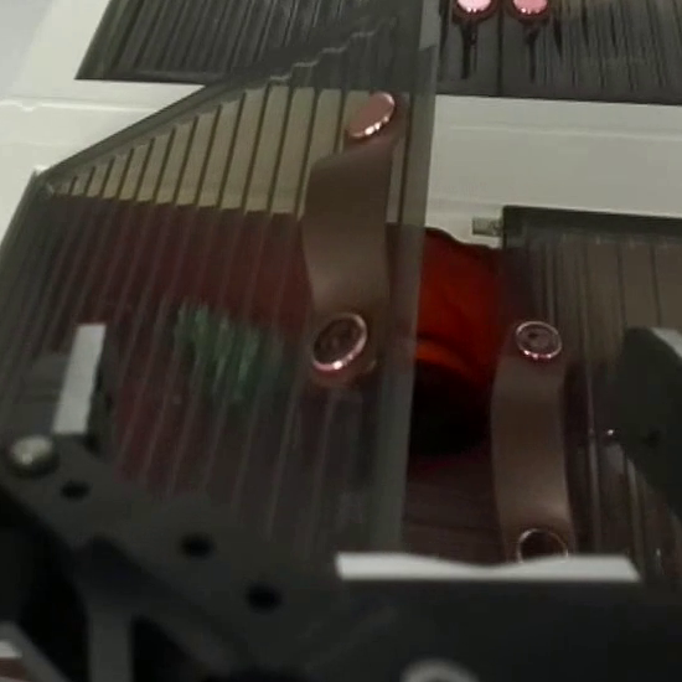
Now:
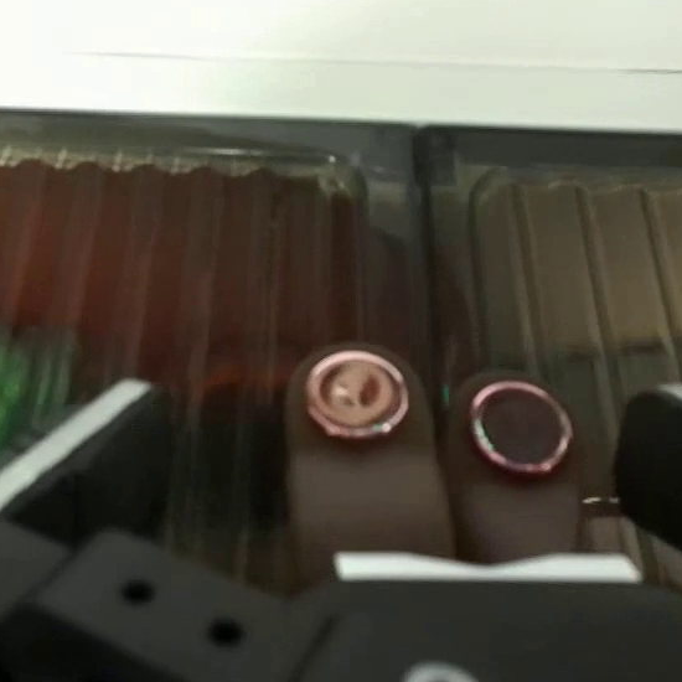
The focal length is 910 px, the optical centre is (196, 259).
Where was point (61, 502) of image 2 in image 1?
on the gripper
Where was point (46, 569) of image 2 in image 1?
on the gripper
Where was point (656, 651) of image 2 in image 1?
on the gripper
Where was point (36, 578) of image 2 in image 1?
on the gripper
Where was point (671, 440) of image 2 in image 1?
on the gripper
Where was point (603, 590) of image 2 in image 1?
on the gripper
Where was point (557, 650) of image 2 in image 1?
on the gripper
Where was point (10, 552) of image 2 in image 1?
on the gripper
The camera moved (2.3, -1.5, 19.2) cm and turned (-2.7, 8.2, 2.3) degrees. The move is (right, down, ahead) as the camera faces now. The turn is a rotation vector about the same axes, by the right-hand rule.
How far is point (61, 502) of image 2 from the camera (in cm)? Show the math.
Same point in image 1: it moves with the camera, so can't triangulate
Depth ≈ 10.7 cm
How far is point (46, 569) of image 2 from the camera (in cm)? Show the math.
Same point in image 1: it moves with the camera, so can't triangulate
Depth ≈ 9.3 cm
